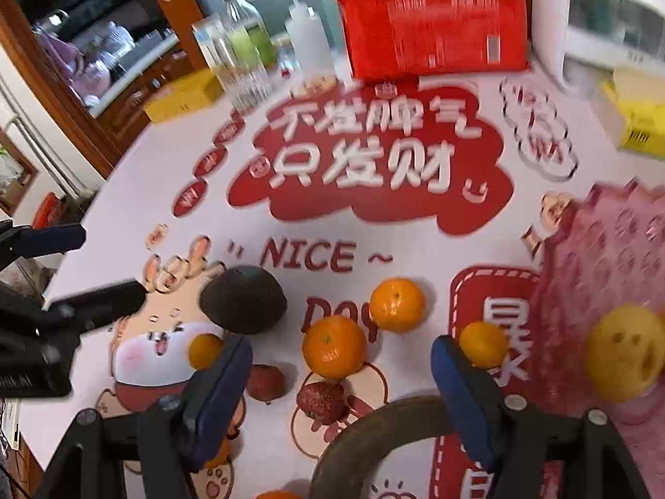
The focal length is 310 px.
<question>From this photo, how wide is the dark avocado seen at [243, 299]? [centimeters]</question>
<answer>6.2</answer>
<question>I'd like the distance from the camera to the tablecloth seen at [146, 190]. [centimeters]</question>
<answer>41.9</answer>
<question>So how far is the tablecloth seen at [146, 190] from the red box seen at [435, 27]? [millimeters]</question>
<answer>493</answer>
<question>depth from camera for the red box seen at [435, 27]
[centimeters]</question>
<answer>32.7</answer>
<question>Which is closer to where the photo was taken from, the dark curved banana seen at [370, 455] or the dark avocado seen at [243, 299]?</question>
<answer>dark curved banana</answer>
